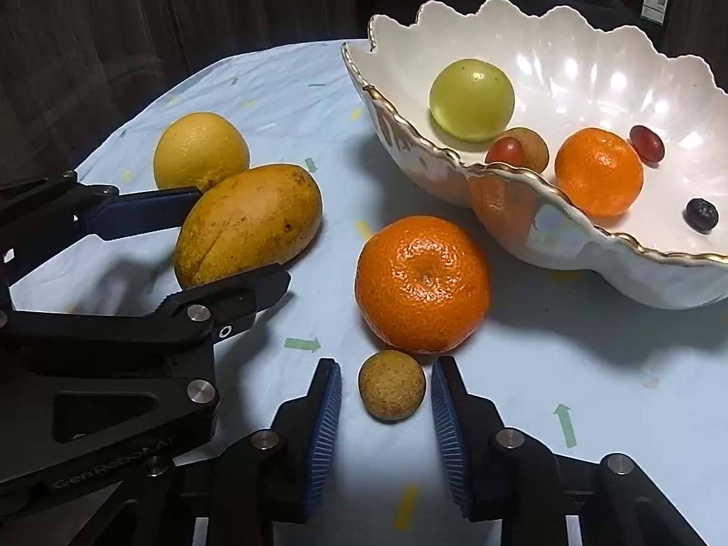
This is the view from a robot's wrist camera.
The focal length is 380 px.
Q1. Reading the picture like a line of English text, which of the loose orange located at [423, 284] or the mango would you reach last?
A1. The loose orange

Q2. The white scalloped bowl located at [654, 266] gets reached by a sideways scan starting at the image centre if the scan goes which way, right or left?
A2. Right

Q3. Would a leftward swipe starting at the yellow citrus fruit located at [201, 150], as seen by the camera, head toward the loose orange located at [423, 284]?
A3. No

